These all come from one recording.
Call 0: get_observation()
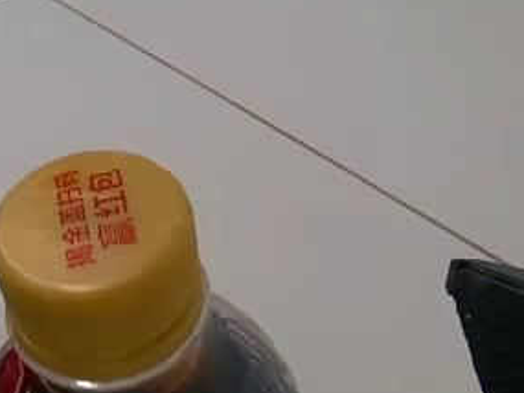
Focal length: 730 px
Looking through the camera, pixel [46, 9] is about 60.3 centimetres away.
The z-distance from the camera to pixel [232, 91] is 47.2 centimetres.
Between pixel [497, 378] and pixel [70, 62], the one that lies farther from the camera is pixel [70, 62].
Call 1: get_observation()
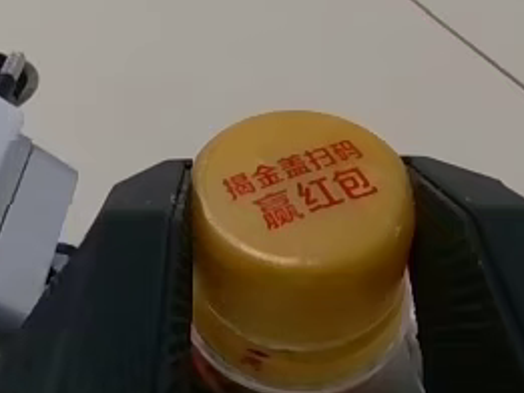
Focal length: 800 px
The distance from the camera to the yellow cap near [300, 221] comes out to 8.6 centimetres.
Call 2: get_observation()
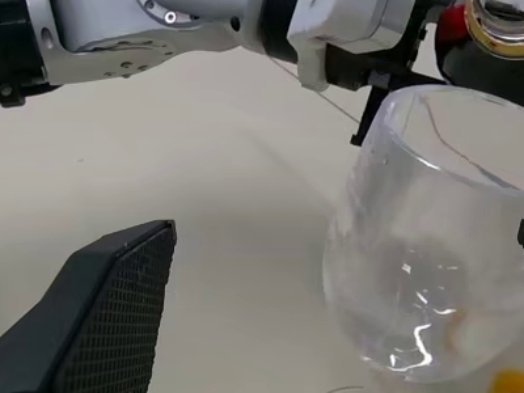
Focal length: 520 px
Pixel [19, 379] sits 5.9 centimetres from the camera.
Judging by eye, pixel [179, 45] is 26.1 centimetres from the camera.
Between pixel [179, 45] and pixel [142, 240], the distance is 19.3 centimetres.
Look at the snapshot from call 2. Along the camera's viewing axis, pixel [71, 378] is 6.3 centimetres out.
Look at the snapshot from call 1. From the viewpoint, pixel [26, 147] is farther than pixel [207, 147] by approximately 2.4 centimetres.
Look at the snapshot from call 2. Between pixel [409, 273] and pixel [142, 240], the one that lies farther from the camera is pixel [409, 273].
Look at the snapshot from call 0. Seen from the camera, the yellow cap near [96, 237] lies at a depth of 9.1 centimetres.
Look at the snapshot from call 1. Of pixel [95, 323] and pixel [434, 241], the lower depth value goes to pixel [95, 323].
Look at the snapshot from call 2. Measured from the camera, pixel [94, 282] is 7.3 centimetres away.
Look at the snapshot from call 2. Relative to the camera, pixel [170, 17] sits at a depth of 24.3 centimetres.
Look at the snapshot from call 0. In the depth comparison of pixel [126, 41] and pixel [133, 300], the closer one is pixel [133, 300].
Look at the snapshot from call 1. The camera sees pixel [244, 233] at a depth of 8.5 centimetres.
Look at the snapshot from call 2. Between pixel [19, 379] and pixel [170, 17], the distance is 21.2 centimetres.
